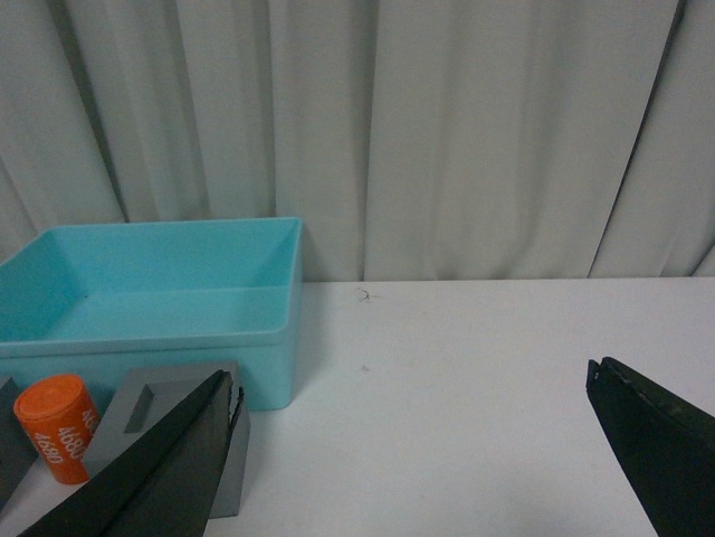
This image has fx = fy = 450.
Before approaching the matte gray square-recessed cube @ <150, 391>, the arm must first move 17.5 centimeters to the left and 18.9 centimeters down.
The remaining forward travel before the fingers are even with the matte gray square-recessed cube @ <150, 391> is 18.3 centimeters.
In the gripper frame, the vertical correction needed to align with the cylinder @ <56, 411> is 18.3 centimeters down.
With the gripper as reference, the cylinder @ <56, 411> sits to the left.
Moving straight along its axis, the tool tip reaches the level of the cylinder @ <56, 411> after 15.6 centimeters.
